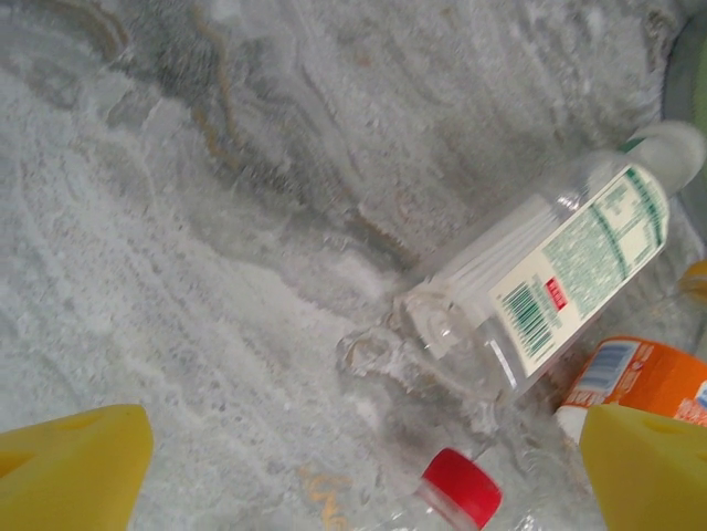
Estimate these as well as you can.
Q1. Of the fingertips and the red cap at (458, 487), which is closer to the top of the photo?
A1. The fingertips.

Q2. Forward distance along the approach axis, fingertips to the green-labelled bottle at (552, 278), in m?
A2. 0.081m.

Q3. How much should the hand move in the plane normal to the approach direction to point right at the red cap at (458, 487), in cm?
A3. 3.9cm to the right, 8.4cm down.

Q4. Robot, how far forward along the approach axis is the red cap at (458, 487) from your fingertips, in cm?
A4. 5.1cm.

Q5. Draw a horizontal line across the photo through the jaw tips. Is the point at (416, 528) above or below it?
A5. Below.

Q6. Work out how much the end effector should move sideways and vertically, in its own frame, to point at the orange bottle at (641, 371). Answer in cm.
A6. 13.7cm to the right, 6.7cm down.

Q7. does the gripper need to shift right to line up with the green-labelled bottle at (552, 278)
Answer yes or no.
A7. Yes.

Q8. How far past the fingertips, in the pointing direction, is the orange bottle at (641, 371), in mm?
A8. 102mm.

